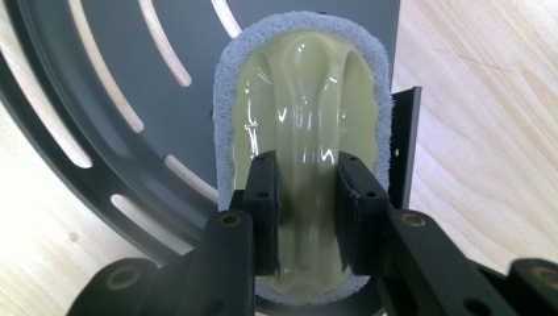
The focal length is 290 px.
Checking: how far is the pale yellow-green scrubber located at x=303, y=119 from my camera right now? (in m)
Estimated at 0.091 m.
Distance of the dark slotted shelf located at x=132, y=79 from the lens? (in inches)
Looks like 6.7 in.
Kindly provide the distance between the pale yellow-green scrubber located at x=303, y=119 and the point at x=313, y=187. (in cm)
Straight line: 2.2 cm.
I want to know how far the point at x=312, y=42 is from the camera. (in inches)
3.6 in.
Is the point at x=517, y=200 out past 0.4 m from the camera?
nope
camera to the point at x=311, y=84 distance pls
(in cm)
9.1 cm or so.
